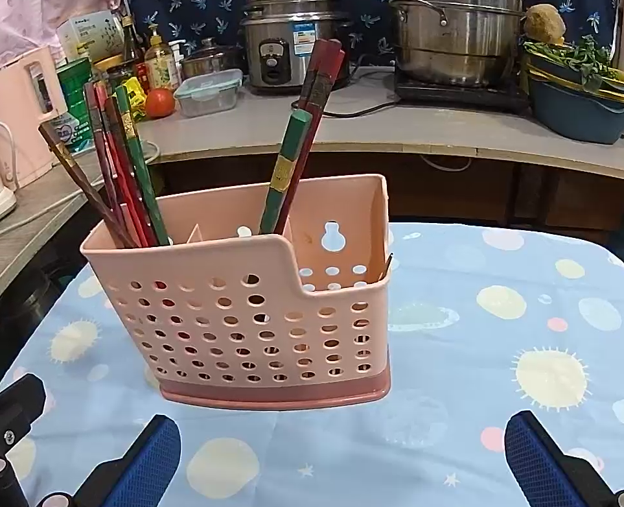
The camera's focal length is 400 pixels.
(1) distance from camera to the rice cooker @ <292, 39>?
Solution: 78.9 cm.
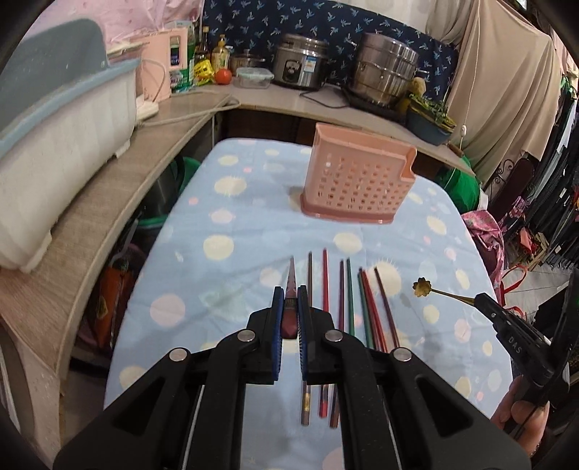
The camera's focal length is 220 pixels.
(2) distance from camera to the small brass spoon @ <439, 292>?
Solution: 30.6 cm.
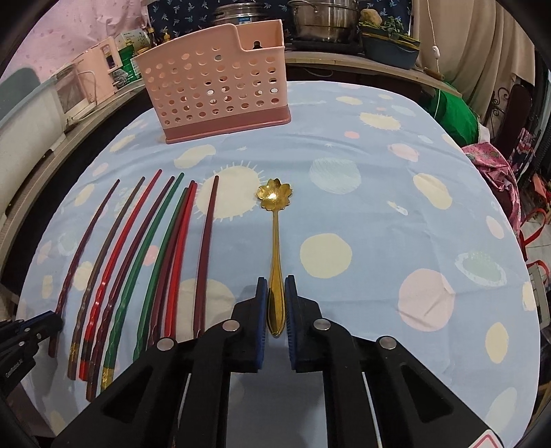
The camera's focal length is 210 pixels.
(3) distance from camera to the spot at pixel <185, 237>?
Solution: 16.1 cm.
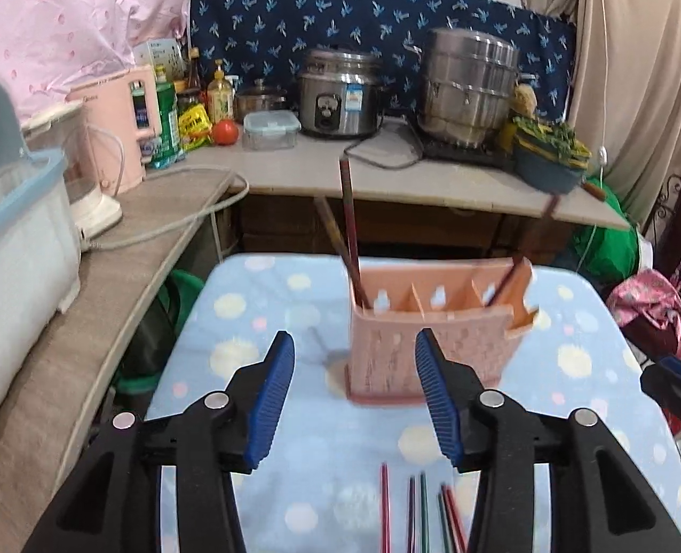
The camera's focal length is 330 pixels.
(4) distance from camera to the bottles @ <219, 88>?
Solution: 86.2 cm.
